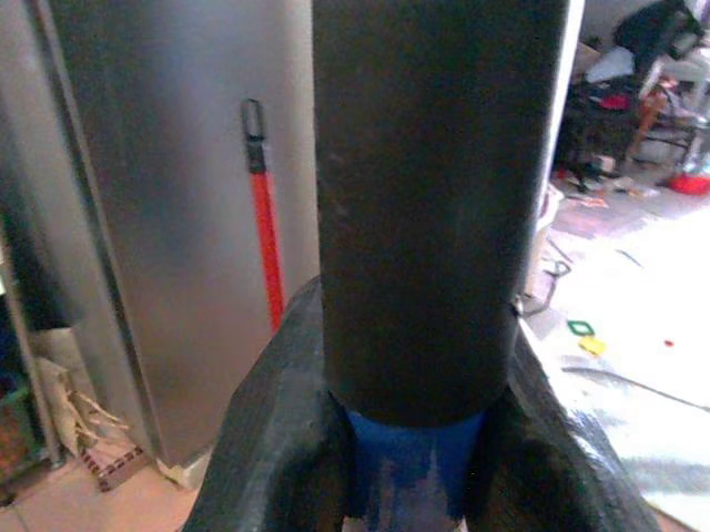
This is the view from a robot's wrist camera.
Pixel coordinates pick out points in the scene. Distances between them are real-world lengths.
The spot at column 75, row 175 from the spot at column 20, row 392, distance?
Looks like 482 mm.
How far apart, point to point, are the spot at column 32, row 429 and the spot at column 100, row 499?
Roughly 195 mm.
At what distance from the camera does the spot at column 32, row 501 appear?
906 mm, roughly.
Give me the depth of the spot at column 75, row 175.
Roughly 619 mm from the viewpoint.
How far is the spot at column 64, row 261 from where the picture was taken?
It's 805 mm away.
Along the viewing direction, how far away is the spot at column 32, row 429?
About 891 mm from the camera.
